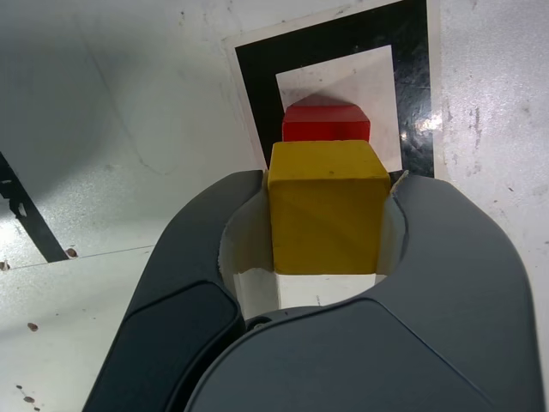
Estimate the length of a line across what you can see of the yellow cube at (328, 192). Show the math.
True size ≈ 4.8 cm
Edges: (328, 141), (330, 272)
Size in pixels = √((330 - 328)² + (272 - 141)²) = 131 px
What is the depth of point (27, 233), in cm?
24.9
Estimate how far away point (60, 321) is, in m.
0.292
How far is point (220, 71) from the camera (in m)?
0.185
